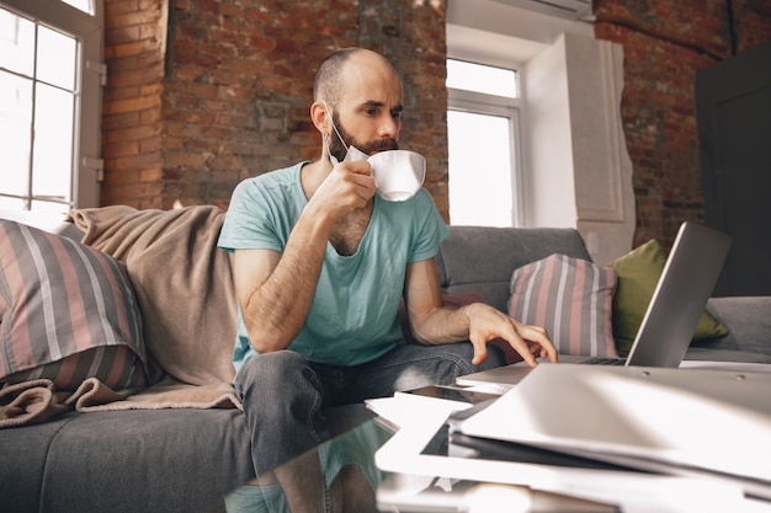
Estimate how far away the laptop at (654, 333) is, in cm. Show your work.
Endpoints: (483, 392), (717, 231)
Actual span ≈ 39.3 cm
Apparent span = √((717 − 483)² + (392 − 231)²) = 284 px
Focal length ≈ 560 px
Distance from the camera = focal length × actual span ÷ apparent span = 560 × 39.3 ÷ 284 = 77.5 cm
